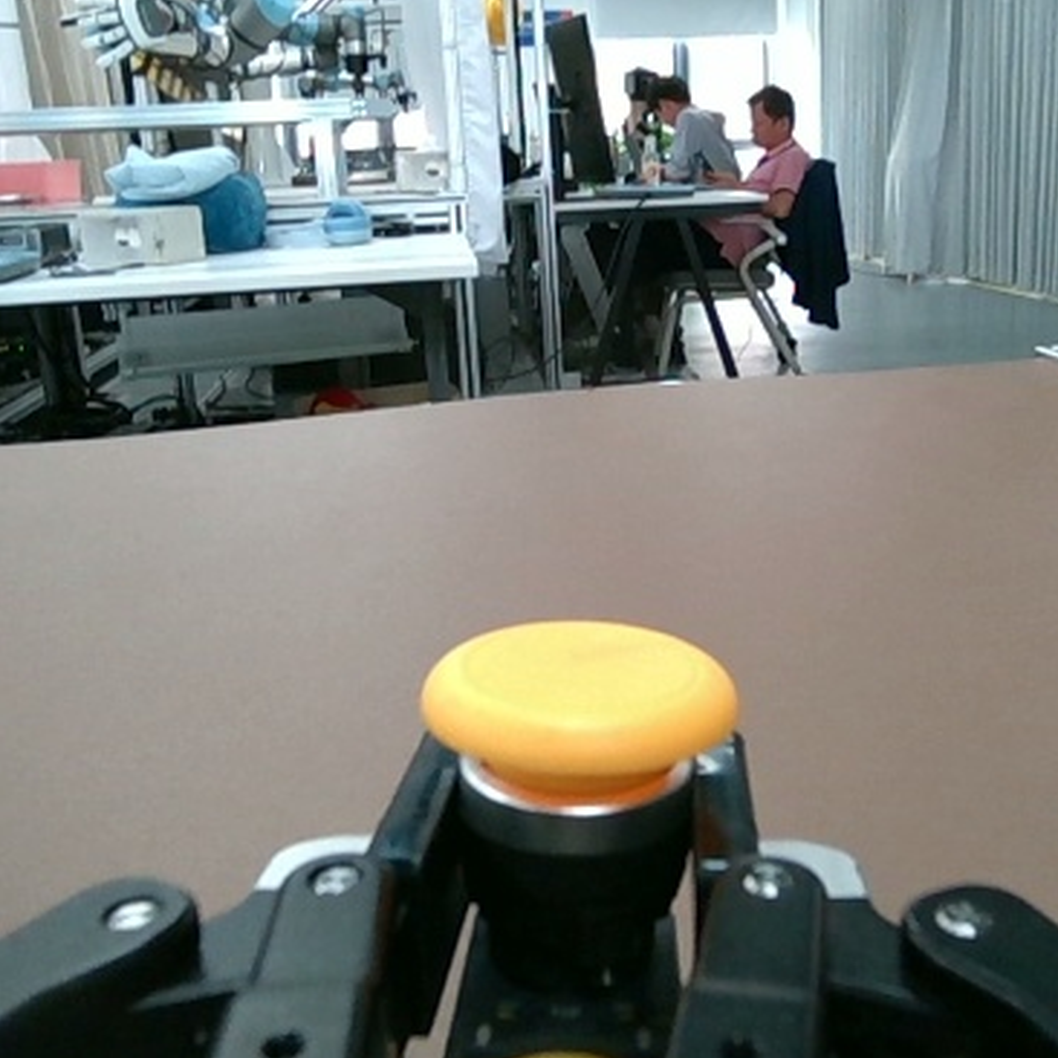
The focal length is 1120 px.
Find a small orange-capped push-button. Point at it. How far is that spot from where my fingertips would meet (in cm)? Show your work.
Where the fingertips would meet: at (580, 837), depth: about 16.4 cm
Small orange-capped push-button: at (579, 712), depth: about 11.9 cm
Forward = object depth - fingertip depth = 11.9 - 16.4 = -4.5 cm
Right of the fingertips: about 0.3 cm
Down from the fingertips: about -3.0 cm
Distance = sqrt(forward^2 + right^2 + down^2) = sqrt((-4.5)^2 + 0.3^2 + (-3.0)^2) = 5.4 cm
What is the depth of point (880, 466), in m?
0.494
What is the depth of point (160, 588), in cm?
38.3
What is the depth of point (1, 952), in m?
0.104
